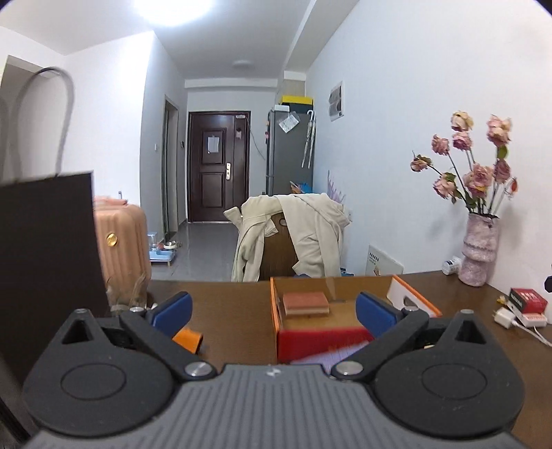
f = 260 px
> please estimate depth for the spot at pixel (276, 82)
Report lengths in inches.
About 160.0 inches
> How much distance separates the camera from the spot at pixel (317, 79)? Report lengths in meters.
About 2.727 meters
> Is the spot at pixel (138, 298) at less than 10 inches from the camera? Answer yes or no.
No
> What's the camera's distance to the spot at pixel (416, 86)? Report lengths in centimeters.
About 102.5 centimeters
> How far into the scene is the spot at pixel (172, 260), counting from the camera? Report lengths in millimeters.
About 2842 millimeters
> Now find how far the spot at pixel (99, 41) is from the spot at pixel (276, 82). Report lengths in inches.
About 120.4 inches
